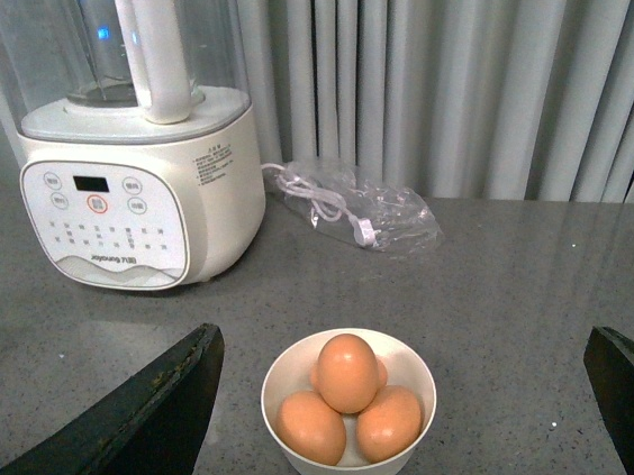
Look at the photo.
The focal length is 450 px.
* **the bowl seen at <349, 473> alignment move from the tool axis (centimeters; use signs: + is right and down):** (-1.5, 17.7)
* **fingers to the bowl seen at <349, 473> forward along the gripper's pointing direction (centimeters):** 7.9
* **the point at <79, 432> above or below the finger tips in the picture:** below
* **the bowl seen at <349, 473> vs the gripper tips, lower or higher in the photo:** lower
